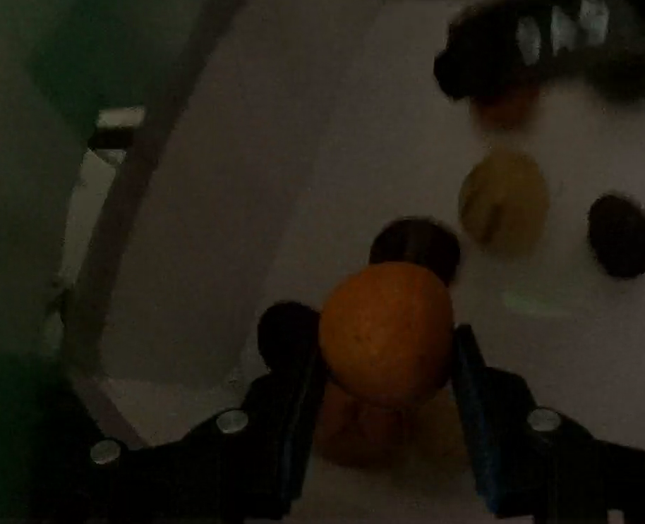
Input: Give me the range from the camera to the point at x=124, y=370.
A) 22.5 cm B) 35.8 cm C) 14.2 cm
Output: C) 14.2 cm
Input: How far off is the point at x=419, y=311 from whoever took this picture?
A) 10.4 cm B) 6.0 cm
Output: A) 10.4 cm
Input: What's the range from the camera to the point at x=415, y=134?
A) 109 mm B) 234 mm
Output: B) 234 mm
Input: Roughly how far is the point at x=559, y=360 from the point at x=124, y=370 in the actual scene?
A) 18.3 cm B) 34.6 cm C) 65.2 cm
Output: A) 18.3 cm
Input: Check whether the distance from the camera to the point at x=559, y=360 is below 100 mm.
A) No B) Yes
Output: A) No
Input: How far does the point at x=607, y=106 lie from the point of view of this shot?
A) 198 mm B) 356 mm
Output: A) 198 mm
